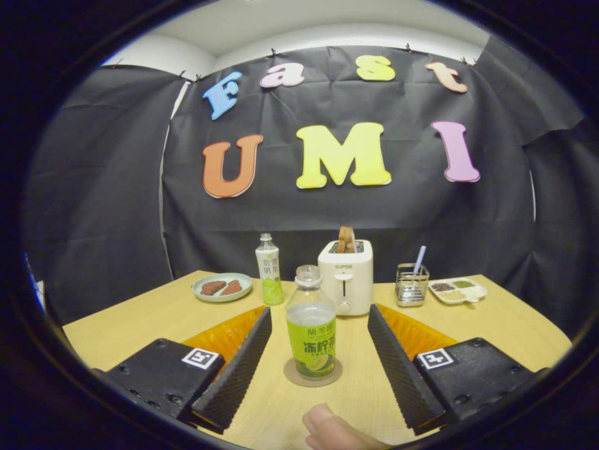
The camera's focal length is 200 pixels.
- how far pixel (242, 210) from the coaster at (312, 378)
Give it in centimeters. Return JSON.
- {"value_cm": 68.2}
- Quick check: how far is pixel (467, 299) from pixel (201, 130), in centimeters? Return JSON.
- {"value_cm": 130.0}
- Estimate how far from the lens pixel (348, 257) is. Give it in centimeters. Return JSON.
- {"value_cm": 42.4}
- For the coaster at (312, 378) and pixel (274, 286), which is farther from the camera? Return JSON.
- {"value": "pixel (274, 286)"}
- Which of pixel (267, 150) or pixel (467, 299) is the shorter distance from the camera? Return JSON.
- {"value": "pixel (467, 299)"}
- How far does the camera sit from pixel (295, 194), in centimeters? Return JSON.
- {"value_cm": 71.4}
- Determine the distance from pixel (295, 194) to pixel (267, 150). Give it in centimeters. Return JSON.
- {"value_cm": 23.9}
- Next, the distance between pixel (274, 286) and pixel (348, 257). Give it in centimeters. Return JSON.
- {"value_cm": 21.6}
